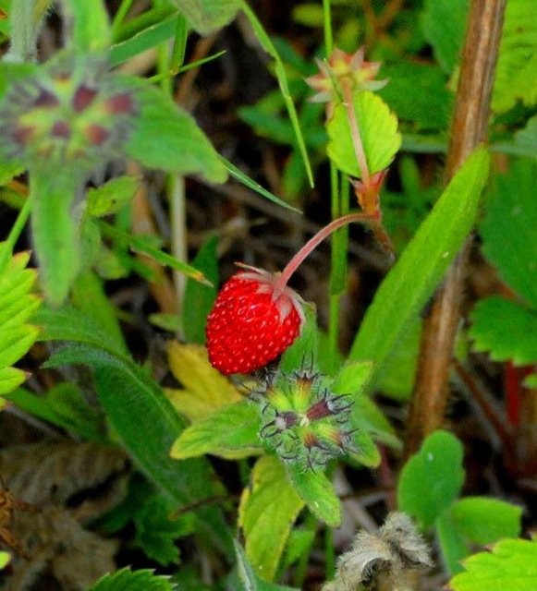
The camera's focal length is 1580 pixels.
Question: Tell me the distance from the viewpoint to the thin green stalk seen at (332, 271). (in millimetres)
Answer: 216 millimetres.

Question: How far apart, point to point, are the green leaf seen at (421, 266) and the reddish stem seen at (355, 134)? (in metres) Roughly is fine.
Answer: 0.02 metres.

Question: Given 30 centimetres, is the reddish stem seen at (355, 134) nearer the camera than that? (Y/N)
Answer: Y.

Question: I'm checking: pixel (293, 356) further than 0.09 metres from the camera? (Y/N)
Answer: Y.

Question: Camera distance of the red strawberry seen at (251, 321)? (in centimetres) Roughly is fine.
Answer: 19 centimetres.

